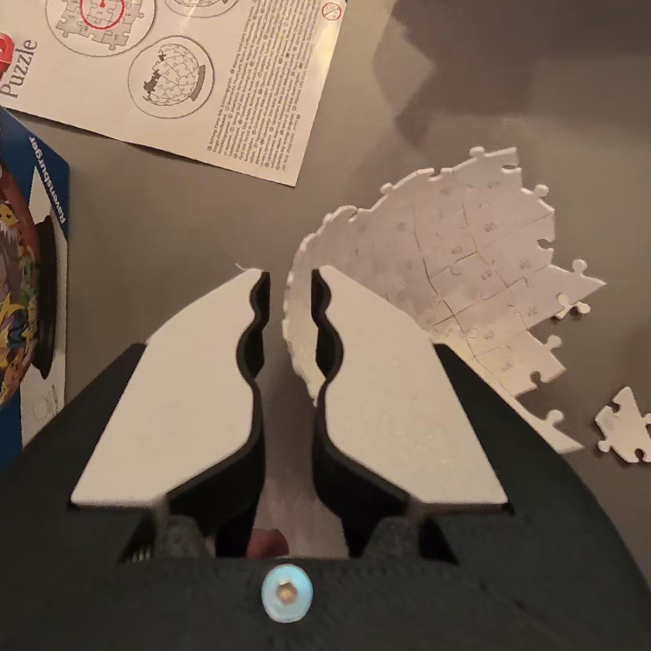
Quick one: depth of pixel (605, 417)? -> About 243 millimetres
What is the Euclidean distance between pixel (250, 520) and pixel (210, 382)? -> About 168 millimetres
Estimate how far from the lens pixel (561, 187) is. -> About 250 millimetres
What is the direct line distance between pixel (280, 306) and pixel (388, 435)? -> About 163 millimetres
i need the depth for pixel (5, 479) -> About 63 millimetres
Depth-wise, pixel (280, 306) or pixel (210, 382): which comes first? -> Pixel (210, 382)
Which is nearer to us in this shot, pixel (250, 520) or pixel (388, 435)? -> Pixel (388, 435)
